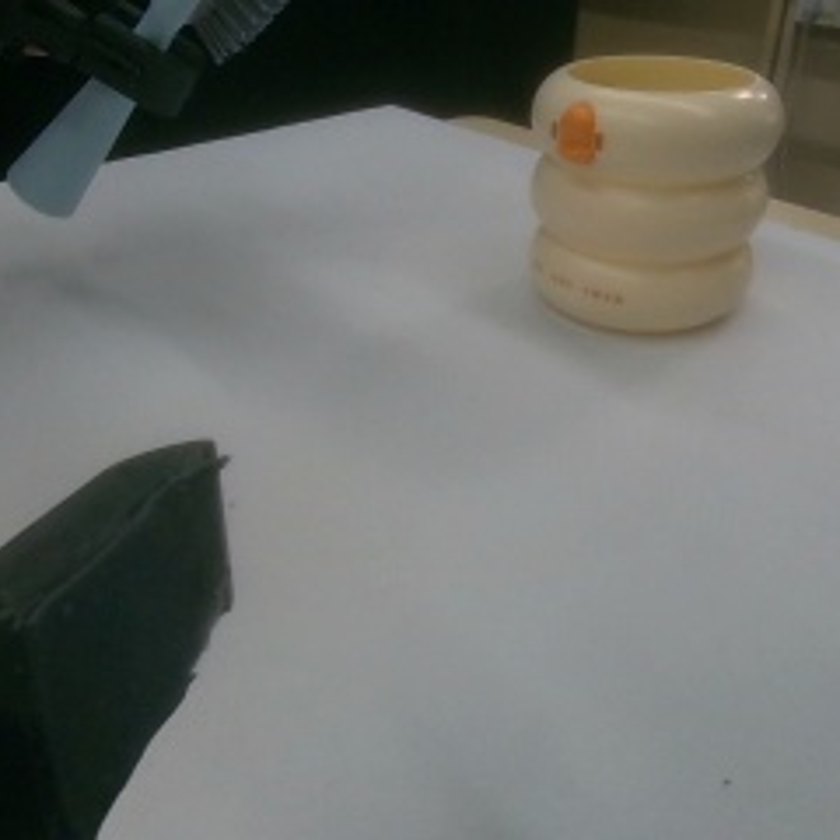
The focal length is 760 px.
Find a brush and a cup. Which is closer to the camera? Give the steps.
Brush: at (54, 169), depth ≈ 33.2 cm
Cup: at (656, 127), depth ≈ 27.9 cm
Depths: 27.9 < 33.2
Closer to the camera: cup
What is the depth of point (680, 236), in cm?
30.2
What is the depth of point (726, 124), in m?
0.282
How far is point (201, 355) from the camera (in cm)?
31.5
